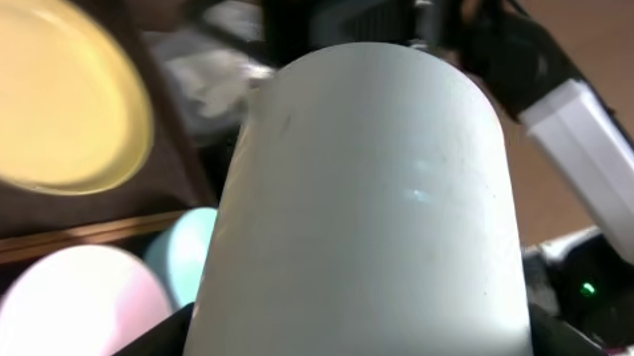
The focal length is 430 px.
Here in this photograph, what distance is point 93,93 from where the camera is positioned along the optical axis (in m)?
0.42

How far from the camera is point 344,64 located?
9.6 cm

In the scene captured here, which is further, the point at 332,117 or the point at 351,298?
the point at 332,117

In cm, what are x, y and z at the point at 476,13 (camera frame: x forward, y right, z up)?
(30.3, 11.6, 12.0)

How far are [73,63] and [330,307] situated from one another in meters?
0.43

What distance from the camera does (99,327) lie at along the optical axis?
1.124 ft

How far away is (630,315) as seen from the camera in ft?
1.17

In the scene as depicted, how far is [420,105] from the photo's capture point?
8.9 centimetres

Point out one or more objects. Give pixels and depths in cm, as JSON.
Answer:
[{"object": "cup", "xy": [368, 211], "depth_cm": 7.4}]

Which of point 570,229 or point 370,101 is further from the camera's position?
point 570,229

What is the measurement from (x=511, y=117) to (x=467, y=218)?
0.28 metres

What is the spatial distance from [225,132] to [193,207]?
0.441 feet

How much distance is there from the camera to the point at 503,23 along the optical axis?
29.7 cm

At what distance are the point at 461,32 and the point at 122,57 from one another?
0.32 m

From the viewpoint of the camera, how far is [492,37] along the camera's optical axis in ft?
0.97

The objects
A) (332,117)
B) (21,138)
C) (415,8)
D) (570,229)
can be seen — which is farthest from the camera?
(570,229)

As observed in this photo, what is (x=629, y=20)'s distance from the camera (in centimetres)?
82.3

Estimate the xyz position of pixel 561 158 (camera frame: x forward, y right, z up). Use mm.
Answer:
(332, 198, 16)
